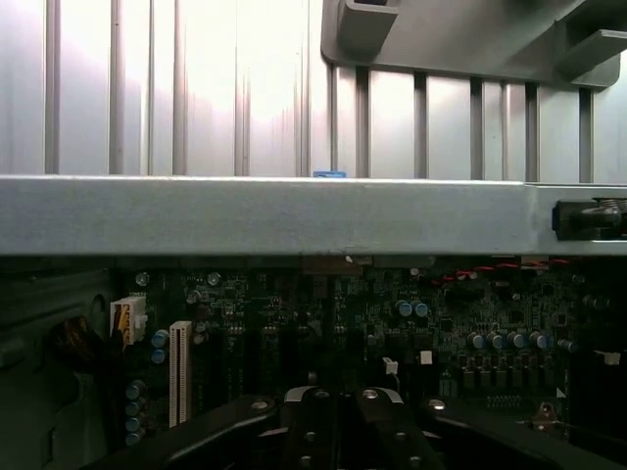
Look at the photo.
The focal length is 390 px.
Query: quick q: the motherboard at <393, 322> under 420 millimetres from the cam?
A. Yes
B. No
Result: A
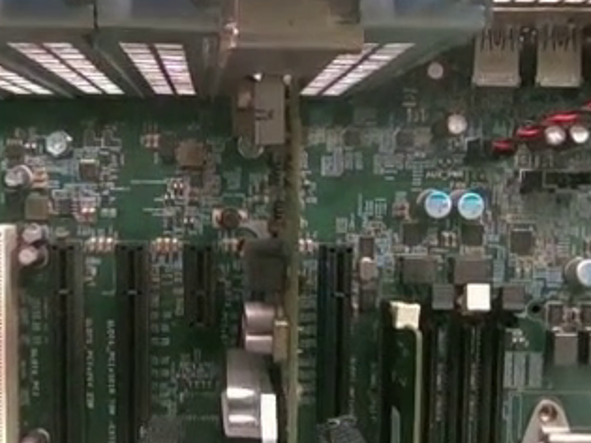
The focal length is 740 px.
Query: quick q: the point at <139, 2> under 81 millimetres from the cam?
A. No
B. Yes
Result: A
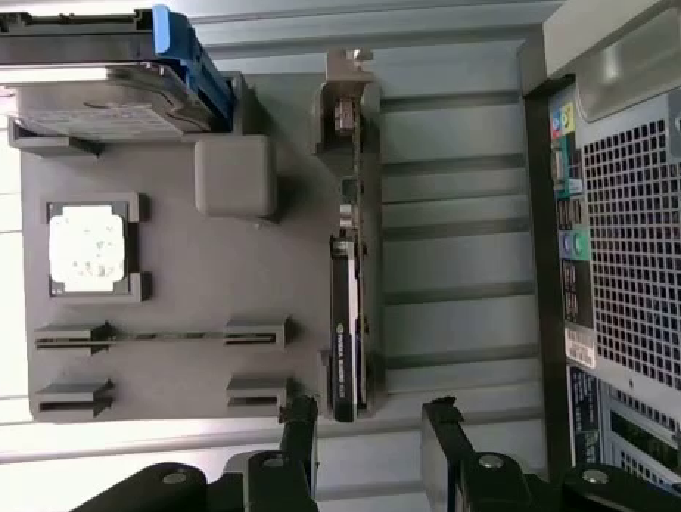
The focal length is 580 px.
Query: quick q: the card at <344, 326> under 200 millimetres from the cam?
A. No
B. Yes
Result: A
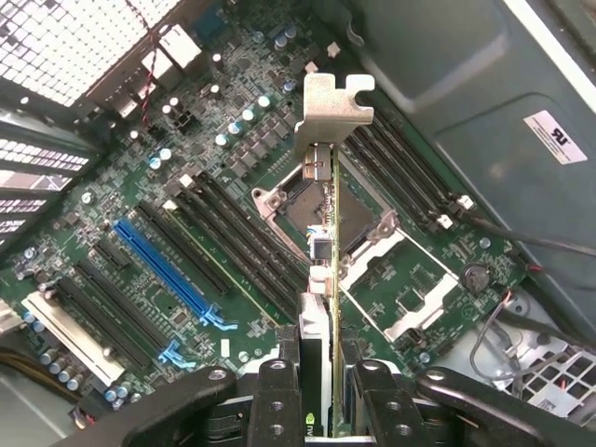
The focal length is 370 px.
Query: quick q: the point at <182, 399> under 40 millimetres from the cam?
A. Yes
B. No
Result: B
